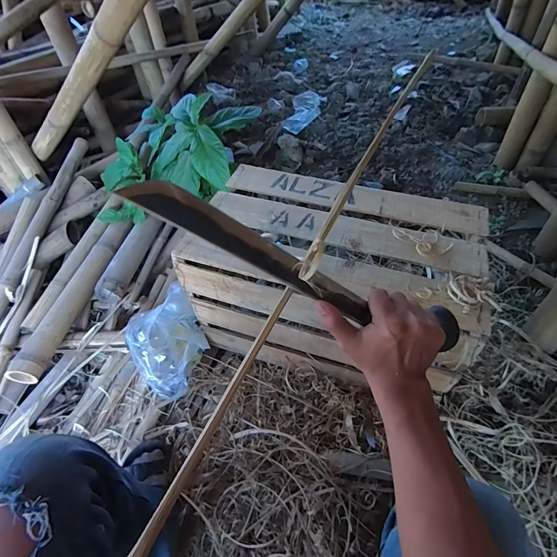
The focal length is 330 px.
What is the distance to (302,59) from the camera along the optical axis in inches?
88.92

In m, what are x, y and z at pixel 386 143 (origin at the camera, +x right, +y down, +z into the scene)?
(0.505, -0.635, 1.557)

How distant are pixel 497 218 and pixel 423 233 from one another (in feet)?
2.406

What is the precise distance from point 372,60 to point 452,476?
2.673 m

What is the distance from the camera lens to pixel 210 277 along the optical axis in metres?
0.684

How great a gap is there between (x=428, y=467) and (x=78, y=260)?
1066 millimetres

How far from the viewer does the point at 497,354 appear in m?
0.765

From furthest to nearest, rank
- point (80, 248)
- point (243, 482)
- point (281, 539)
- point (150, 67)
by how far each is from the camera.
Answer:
point (150, 67) → point (80, 248) → point (243, 482) → point (281, 539)

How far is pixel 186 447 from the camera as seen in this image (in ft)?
2.436

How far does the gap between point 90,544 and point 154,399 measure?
487 mm

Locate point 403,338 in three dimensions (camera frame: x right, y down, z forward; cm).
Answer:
(12.3, 5.8, 32.5)

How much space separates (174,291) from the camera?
836mm

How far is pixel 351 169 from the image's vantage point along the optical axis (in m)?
1.466

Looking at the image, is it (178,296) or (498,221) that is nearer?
(178,296)

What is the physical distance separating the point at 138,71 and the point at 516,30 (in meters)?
1.993

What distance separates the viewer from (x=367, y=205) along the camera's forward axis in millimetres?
744

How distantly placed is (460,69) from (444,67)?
0.318 feet

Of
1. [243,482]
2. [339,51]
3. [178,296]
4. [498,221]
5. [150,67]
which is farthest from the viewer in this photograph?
[339,51]

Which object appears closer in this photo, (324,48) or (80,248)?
(80,248)

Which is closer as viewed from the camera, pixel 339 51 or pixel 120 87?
pixel 120 87

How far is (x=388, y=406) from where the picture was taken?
33.2 centimetres

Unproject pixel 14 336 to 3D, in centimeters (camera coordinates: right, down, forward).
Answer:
(-70.7, 15.6, 88.7)

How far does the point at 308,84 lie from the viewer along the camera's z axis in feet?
6.620
